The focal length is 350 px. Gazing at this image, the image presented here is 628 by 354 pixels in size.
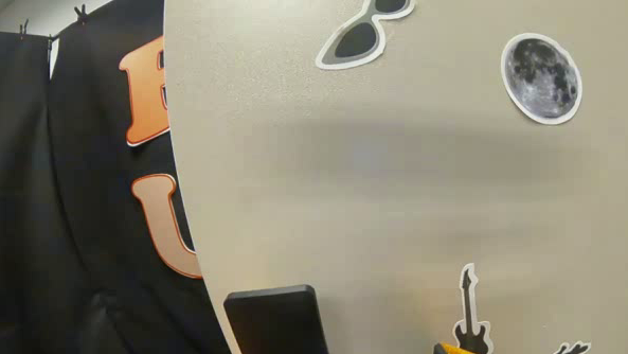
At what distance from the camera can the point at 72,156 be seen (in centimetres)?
80.2

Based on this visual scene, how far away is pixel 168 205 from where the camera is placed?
735 millimetres

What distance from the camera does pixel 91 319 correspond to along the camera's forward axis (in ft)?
2.344

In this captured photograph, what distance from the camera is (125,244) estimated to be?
773mm

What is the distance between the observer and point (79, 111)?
2.608ft

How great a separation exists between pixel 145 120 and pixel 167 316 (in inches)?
21.76

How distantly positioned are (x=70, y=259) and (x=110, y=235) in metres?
0.155

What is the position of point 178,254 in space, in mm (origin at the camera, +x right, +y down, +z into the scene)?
(-316, 197, 739)

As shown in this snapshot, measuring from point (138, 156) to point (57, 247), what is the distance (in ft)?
1.250

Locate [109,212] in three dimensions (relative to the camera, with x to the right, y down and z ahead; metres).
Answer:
(-0.527, 0.089, 0.778)

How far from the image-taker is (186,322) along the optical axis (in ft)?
2.460

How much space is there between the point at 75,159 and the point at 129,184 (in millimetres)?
234

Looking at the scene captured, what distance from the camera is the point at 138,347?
754 millimetres

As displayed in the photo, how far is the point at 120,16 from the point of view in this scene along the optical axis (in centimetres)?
76.6

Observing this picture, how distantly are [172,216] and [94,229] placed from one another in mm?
278

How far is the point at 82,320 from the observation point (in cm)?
69.5

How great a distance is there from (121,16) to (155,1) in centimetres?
12.5

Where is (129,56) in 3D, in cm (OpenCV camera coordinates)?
(-47.3, -36.0, 74.9)
